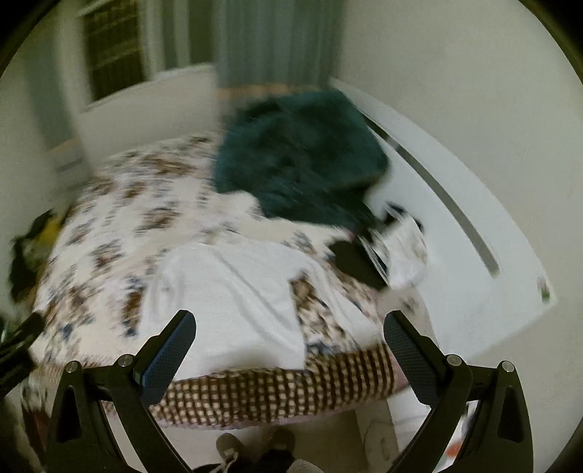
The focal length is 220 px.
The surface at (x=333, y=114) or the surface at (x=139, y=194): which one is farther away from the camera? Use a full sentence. Checking the surface at (x=333, y=114) against the surface at (x=139, y=194), the farther from the camera turns out to be the surface at (x=139, y=194).
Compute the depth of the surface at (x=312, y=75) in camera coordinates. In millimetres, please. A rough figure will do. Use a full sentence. The distance between the lens and the surface at (x=312, y=75) is 1119 mm.
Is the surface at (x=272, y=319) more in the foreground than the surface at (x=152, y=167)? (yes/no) Yes
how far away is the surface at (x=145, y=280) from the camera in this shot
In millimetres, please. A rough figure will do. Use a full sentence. The camera is separated from the surface at (x=145, y=280) by 674 mm.
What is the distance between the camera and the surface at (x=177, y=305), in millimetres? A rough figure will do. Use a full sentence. From where the picture was taken, the surface at (x=177, y=305) is about 638 mm away.
